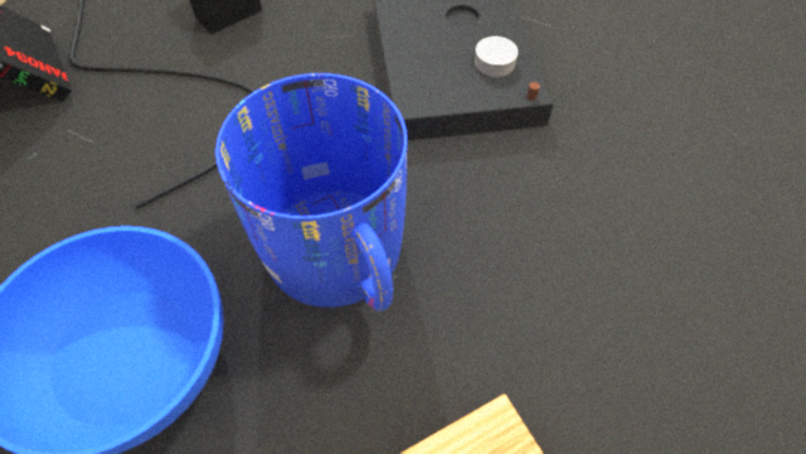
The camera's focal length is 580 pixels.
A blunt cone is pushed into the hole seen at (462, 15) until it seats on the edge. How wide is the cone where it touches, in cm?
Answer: 3
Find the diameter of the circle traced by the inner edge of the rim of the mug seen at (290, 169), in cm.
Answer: 9
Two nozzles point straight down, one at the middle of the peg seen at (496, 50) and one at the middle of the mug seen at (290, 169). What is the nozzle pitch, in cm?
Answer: 19
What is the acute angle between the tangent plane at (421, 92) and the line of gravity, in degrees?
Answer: 90
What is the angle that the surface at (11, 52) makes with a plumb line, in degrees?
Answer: 34
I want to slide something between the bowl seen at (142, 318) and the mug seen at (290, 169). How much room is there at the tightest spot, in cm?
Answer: 3
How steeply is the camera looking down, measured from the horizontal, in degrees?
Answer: 57
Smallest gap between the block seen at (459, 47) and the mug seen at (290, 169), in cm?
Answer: 5
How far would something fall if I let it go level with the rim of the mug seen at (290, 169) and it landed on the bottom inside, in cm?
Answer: 10
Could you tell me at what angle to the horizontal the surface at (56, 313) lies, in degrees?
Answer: 42
